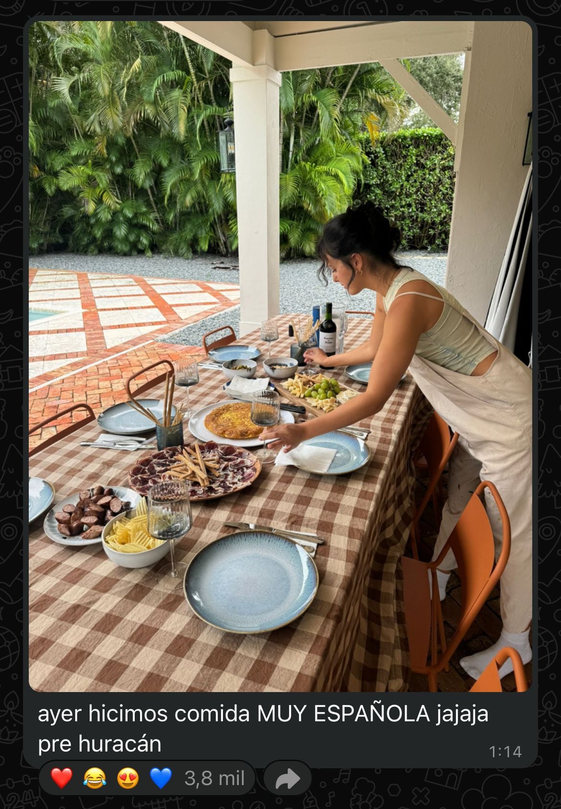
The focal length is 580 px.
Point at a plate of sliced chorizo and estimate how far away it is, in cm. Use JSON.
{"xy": [87, 514], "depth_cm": 130.4}
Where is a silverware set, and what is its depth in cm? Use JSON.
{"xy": [285, 535], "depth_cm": 125.9}
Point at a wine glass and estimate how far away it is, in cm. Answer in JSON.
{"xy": [170, 525], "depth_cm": 116.4}
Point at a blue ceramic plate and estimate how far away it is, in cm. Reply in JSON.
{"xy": [251, 583], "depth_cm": 114.5}
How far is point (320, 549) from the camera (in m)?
1.250
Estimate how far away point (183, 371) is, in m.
2.017
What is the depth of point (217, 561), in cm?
118.9
